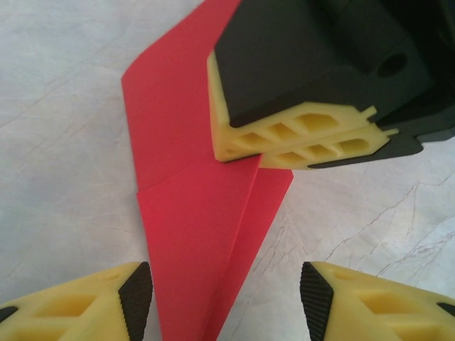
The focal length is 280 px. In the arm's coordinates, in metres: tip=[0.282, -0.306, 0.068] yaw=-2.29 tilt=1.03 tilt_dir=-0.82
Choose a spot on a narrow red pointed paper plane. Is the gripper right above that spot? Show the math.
Narrow red pointed paper plane: at (199, 234)
Spot straight below the gripper: (215, 291)
Error right in the image ~ -0.008 m
Error up in the image ~ 0.021 m
Image right, in the arm's axes = (cos(yaw), sin(yaw)) = (cos(-2.29), sin(-2.29)) = (-0.659, -0.752)
Image up, in the arm's axes = (-sin(yaw), cos(yaw)) = (0.752, -0.659)
Move = error right * image right + error up * image up = -0.008 * (-0.659, -0.752) + 0.021 * (0.752, -0.659) = (0.021, -0.008) m
New position = tip + move = (0.282, -0.306) + (0.021, -0.008) = (0.303, -0.314) m
Distance to move = sqrt(0.021**2 + (-0.008)**2) = 0.022 m
Lined up (within 0.02 m)? 0.022 >= 0.02, so no
